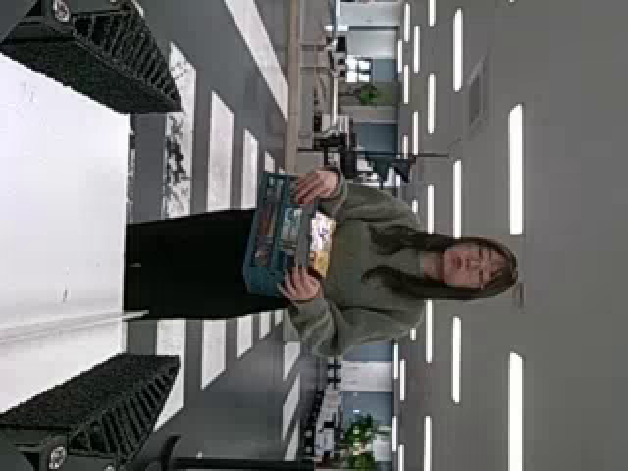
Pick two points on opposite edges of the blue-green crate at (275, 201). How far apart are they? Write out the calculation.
Real size ≈ 32.6 cm
Edges: (271, 294), (291, 176)
Size in pixels = √((291 - 271)² + (294 - 176)²) = 120 px
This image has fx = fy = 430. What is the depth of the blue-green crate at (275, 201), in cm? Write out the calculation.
Depth = focal length × real size / size in pixels = 430 × 32.6 / 120 = 116.8 cm
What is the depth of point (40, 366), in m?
0.505
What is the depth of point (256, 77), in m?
4.594
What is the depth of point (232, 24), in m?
3.712
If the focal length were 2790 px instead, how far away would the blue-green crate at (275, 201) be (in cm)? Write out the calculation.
Depth = focal length × real size / size in pixels = 2790 × 32.6 / 120 = 758.0 cm
